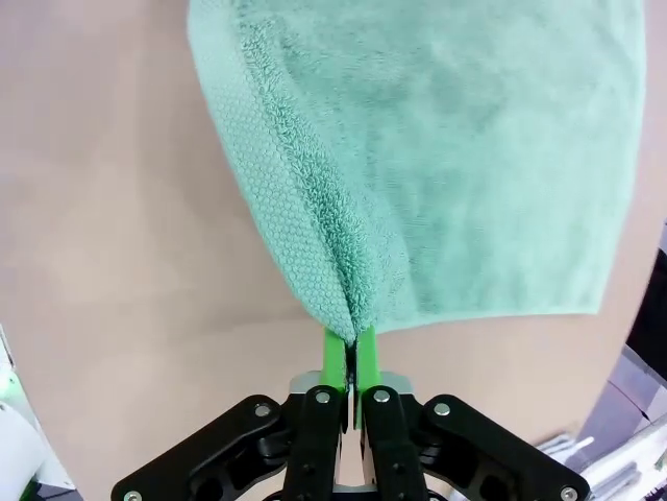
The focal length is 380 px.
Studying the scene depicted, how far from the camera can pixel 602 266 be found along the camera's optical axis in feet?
0.934

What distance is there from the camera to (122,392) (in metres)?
0.230

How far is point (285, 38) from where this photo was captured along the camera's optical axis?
0.172m

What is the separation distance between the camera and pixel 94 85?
15.9 cm

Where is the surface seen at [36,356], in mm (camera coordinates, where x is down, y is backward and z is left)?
(70, -206, 215)

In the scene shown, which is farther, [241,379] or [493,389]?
[493,389]

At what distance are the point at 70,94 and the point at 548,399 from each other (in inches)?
18.72

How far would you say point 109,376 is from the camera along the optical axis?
0.733 feet

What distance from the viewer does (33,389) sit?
21.4cm

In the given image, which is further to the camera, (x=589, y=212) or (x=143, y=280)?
(x=589, y=212)

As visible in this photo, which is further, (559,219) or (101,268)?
(559,219)

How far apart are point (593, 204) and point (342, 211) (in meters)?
0.243

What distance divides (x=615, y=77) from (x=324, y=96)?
9.46 inches

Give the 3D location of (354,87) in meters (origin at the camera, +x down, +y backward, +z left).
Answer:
(-0.093, -0.190, -0.011)

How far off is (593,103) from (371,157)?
0.187 meters

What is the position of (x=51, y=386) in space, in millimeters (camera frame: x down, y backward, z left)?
(96, -216, 214)

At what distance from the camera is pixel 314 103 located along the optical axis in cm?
18.9

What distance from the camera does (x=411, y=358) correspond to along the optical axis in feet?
0.878

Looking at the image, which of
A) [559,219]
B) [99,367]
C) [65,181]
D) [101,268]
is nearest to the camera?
[65,181]

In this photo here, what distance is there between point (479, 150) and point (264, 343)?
7.24 inches

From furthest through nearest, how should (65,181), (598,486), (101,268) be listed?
(598,486)
(101,268)
(65,181)

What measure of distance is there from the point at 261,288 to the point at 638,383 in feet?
8.104

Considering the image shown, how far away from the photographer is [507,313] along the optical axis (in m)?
0.273
